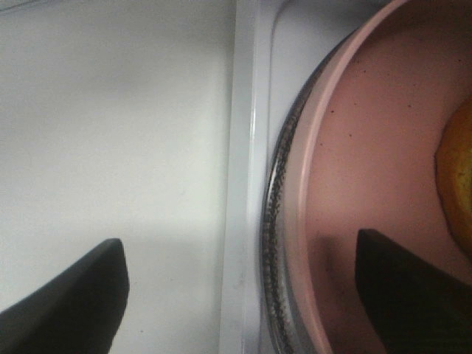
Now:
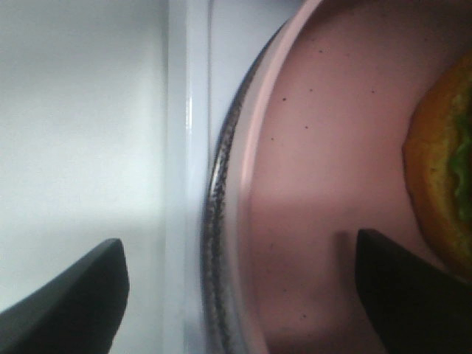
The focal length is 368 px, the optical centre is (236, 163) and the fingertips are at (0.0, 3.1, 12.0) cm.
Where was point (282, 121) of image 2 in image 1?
[328, 130]
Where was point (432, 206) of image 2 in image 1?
[458, 205]
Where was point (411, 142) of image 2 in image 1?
[442, 151]
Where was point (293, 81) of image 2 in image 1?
[341, 96]
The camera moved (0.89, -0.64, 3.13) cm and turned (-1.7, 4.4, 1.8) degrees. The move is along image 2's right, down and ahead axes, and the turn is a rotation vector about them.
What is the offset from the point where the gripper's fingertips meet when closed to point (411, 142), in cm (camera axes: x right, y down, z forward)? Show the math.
Same point in image 1: (442, 151)
Lens distortion: small, but the shift is too small to rely on once the turn is undone
Estimated depth ≈ 15.1 cm
Right of the camera = (x - centre x) · depth / focal length = (411 - 236) · 15.1 / 368 = 7.2 cm
Down from the camera = (y - centre y) · depth / focal length = (142 - 163) · 15.1 / 368 = -0.9 cm
From the fingertips = (right, down, depth) - fingertips = (7.2, -0.9, 15.1) - (0.0, 3.1, 12.0) = (7.2, -4.0, 3.1) cm
Would closing now pinch that exact spot? no
